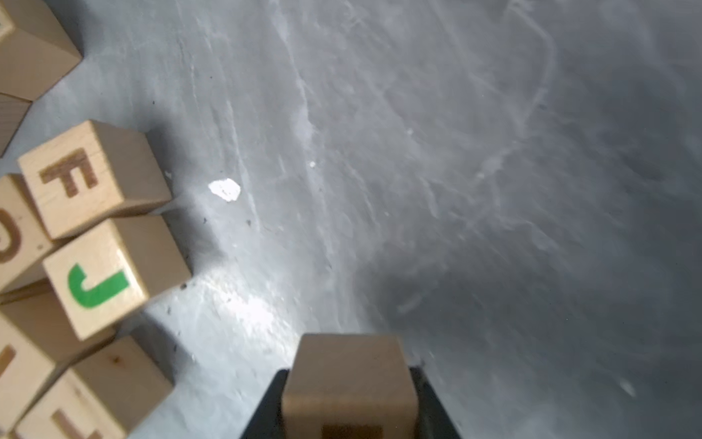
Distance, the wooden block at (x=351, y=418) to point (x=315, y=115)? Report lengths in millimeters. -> 103 mm.
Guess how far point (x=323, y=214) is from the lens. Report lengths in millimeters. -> 140 mm.
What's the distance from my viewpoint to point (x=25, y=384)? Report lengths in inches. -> 4.6 in.
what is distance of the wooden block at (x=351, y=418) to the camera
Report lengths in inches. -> 2.9 in.
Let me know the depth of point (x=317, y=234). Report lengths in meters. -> 0.140 m.
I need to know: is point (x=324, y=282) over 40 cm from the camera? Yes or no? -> No.
